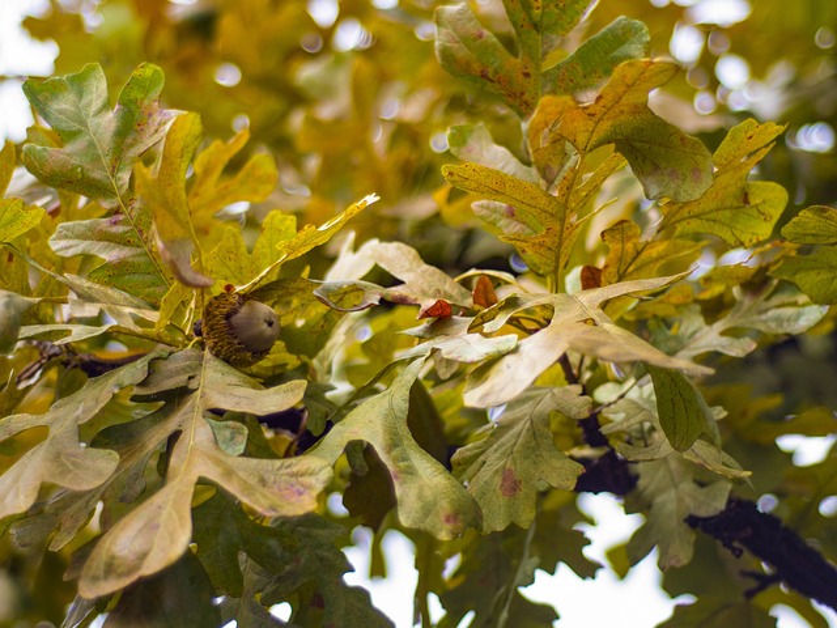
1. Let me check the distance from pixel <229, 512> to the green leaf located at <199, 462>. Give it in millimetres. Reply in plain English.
The distance is about 48 mm.
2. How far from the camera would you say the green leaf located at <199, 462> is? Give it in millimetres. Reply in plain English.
Maybe 492 mm.
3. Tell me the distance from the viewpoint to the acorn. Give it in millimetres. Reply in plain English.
The depth is 551 mm.
